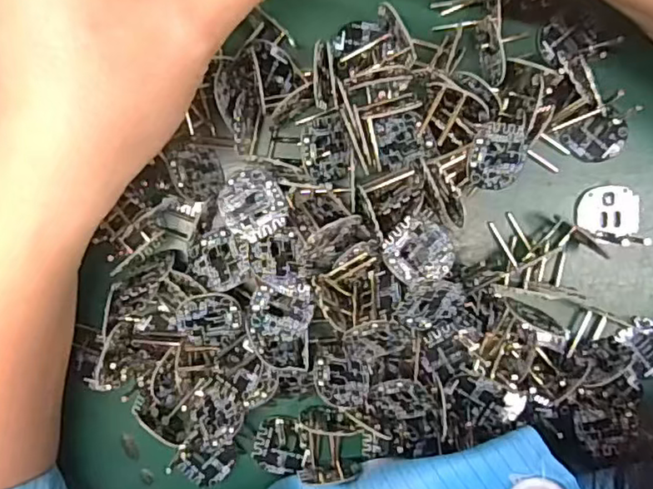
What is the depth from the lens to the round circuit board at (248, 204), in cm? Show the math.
Edge pixels: (235, 171), (271, 235)
Actual size across the line of sight ≈ 2.5 cm
Size in pixels = √((271 − 235)² + (235 − 171)²) = 73 px
Focal length ≈ 600 px
Distance from the camera = focal length × actual size ÷ size in pixels = 600 × 2.5 ÷ 73 = 20.5 cm
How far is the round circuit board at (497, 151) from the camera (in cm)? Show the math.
Edge pixels: (496, 121), (496, 190)
Actual size across the line of sight ≈ 2.4 cm
Size in pixels = 190 − 121 = 69 px
Distance from the camera = focal length × actual size ÷ size in pixels = 600 × 2.4 ÷ 69 = 20.9 cm
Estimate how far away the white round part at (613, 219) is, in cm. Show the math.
Edge pixels: (578, 198), (652, 243)
Actual size across the line of sight ≈ 3.4 cm
Size in pixels = √((652 − 578)² + (243 − 198)²) = 87 px
Distance from the camera = focal length × actual size ÷ size in pixels = 600 × 3.4 ÷ 87 = 23.4 cm
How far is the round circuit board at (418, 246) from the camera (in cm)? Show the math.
Edge pixels: (381, 251), (455, 251)
Actual size across the line of sight ≈ 2.5 cm
Size in pixels = 455 − 381 = 74 px
Distance from the camera = focal length × actual size ÷ size in pixels = 600 × 2.5 ÷ 74 = 20.3 cm
